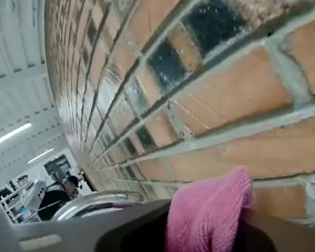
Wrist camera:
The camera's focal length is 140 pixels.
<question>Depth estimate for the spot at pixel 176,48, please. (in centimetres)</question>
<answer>Its depth is about 12.0 cm.</answer>
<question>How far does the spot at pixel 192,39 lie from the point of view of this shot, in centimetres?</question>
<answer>Around 10.5 cm.</answer>
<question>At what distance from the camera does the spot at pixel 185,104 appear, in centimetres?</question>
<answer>The spot at pixel 185,104 sits about 13.8 cm away.</answer>
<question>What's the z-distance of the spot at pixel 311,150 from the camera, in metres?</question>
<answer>Roughly 0.060 m.</answer>
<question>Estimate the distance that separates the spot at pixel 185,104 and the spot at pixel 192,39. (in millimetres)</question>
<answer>61 mm</answer>
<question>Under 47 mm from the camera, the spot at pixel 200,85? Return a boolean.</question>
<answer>false</answer>
